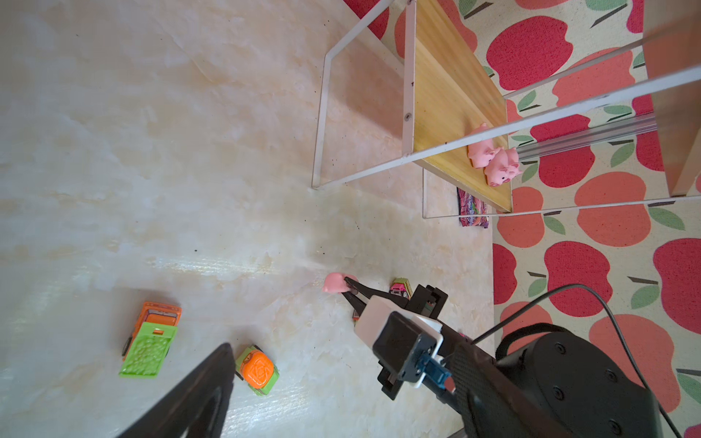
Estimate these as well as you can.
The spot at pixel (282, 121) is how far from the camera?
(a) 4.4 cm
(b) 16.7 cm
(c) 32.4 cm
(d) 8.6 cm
c
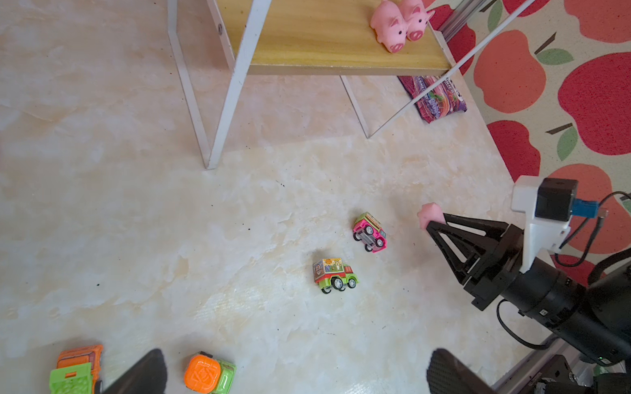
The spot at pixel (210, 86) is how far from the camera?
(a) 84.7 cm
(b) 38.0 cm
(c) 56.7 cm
b
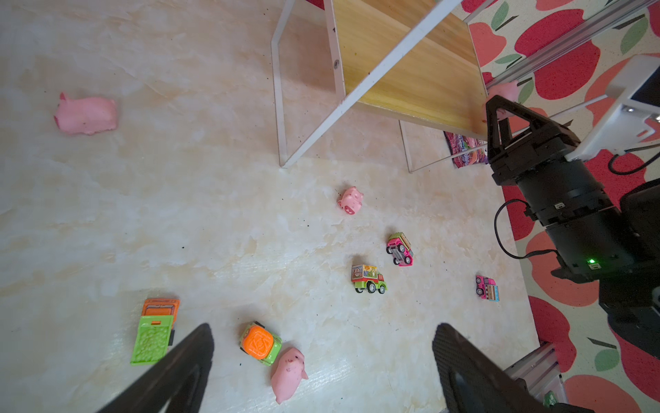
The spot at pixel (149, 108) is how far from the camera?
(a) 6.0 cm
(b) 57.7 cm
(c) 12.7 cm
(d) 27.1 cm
d
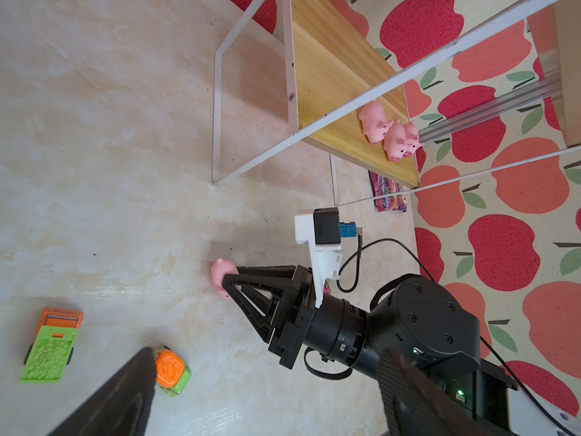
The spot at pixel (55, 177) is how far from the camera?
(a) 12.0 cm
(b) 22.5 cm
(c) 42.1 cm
b
